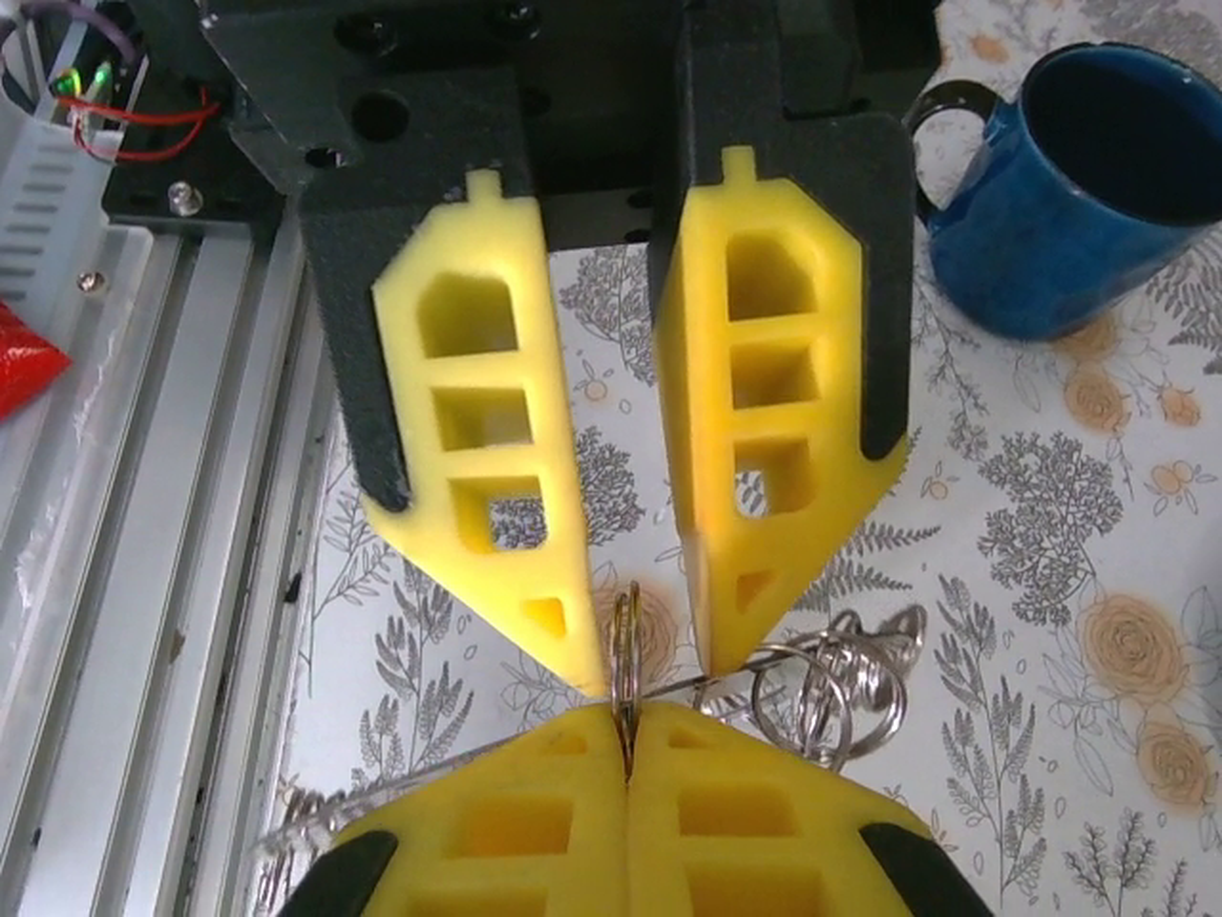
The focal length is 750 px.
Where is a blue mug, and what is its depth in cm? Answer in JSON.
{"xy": [1070, 191], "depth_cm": 25.5}
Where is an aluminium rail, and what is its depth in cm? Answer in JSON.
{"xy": [153, 478], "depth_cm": 27.4}
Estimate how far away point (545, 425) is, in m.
0.09
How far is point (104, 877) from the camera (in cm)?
22.5
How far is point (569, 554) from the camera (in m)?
0.09
